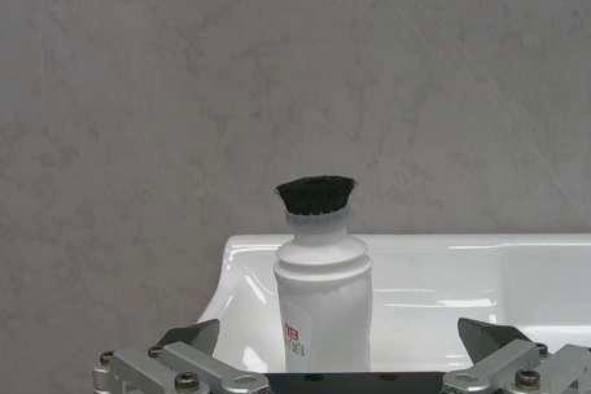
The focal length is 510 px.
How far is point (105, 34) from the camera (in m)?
0.397
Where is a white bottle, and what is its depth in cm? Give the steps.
Position in the image: (324, 266)
Opposite edges: (275, 274), (370, 274)
Apparent size = 370 - 275 = 95 px
Real size ≈ 3.7 cm
Depth = focal length · real size / apparent size = 510 · 3.7 / 95 = 19.9 cm
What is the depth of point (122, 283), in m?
0.444
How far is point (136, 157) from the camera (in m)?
0.417
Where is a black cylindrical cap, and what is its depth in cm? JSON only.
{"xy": [320, 195], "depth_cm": 19.5}
